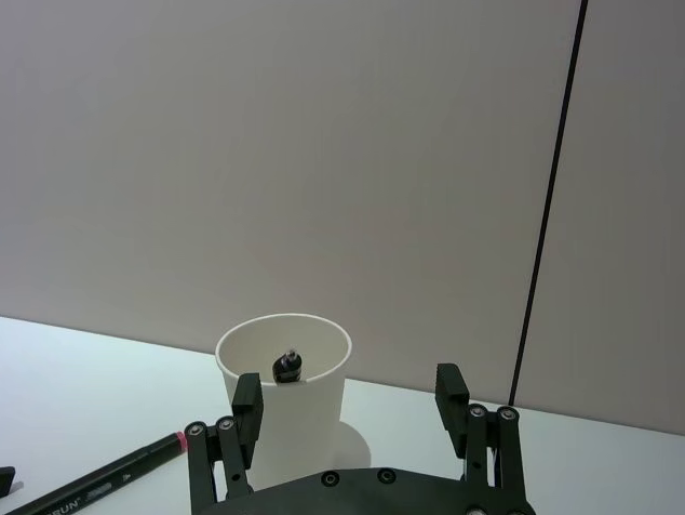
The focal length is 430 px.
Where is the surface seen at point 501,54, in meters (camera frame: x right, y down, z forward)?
(0.117, -0.148, 0.310)

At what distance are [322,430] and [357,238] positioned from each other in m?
0.17

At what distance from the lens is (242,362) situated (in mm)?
304

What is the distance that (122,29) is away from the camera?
369 millimetres

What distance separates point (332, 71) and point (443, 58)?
3.44 inches

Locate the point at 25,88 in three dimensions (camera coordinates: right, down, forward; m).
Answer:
(-0.310, -0.166, 0.411)

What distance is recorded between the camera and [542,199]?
34.0 cm

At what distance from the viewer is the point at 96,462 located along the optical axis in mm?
352

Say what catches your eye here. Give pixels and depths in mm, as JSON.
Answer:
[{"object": "holder", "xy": [282, 399], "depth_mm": 244}]

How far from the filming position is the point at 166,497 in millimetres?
320

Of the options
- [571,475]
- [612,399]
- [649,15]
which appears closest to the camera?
[649,15]

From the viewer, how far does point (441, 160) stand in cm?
34.7

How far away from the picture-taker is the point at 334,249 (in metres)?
0.40

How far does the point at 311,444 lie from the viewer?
27.3 centimetres

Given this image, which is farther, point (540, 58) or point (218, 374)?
point (218, 374)

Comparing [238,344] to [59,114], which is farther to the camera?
[59,114]

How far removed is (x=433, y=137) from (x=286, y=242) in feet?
0.54

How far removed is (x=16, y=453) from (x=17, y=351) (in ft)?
0.51
